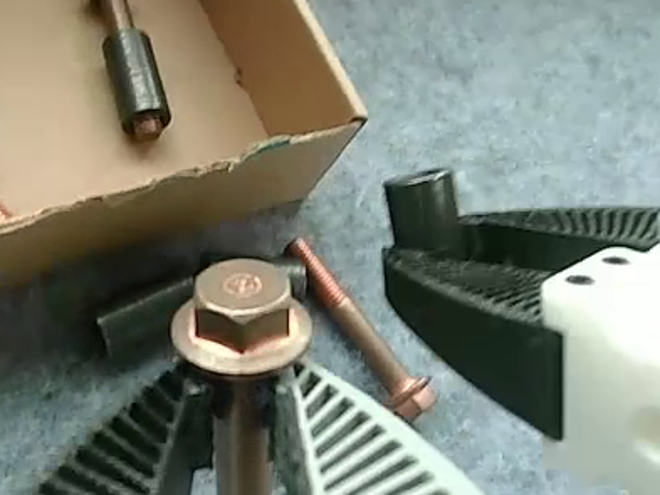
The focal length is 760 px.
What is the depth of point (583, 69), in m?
0.374
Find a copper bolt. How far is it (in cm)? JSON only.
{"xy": [413, 396], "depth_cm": 25.3}
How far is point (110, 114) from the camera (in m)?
0.277
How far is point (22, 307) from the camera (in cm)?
23.7
